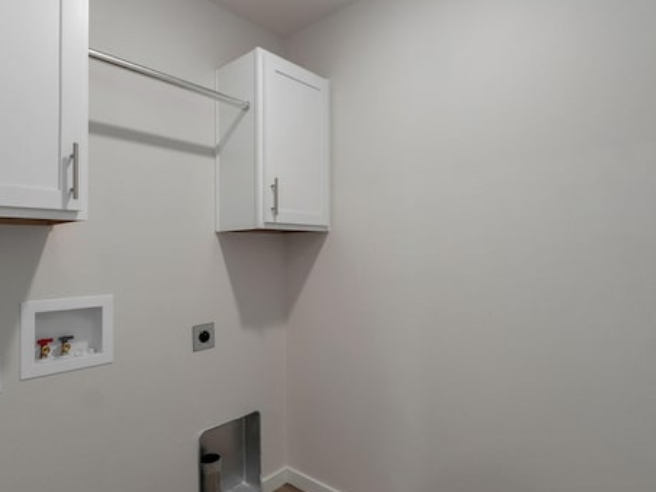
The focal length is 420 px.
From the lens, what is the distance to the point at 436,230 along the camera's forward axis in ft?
5.99

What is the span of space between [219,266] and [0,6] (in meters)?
1.26

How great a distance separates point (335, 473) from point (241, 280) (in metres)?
1.10

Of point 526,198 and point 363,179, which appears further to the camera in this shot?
point 363,179

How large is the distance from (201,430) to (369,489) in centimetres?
86

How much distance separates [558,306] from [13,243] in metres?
1.89

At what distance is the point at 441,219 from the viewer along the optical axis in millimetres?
1811

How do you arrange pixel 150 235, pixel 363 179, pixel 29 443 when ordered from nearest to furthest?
1. pixel 29 443
2. pixel 150 235
3. pixel 363 179

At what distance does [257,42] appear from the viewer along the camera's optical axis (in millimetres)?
2282

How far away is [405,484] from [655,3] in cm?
200

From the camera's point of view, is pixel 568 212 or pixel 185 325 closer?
pixel 568 212

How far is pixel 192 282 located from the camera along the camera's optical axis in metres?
1.90

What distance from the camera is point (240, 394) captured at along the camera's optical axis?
212 centimetres

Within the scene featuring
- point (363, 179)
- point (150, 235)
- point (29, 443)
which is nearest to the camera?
point (29, 443)

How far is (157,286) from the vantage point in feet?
5.77

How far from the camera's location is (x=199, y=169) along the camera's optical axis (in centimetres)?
194

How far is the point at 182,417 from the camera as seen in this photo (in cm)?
184

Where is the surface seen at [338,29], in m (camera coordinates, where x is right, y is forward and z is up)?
(0.05, 2.17, 1.11)

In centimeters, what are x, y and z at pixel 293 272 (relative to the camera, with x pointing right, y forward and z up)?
(-20, 235, -15)

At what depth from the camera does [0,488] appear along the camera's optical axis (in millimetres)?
1300

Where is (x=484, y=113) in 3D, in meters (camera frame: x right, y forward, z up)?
(0.61, 1.70, 0.52)

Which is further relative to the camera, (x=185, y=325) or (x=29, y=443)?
(x=185, y=325)

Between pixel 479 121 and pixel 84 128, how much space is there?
143 cm
